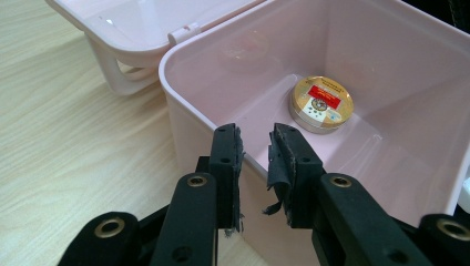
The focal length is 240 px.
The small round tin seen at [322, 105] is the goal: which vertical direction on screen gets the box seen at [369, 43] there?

Down

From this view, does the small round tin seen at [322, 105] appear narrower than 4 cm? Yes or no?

No

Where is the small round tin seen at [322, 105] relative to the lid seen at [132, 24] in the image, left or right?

Right

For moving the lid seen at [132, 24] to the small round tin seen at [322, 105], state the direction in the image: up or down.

Down

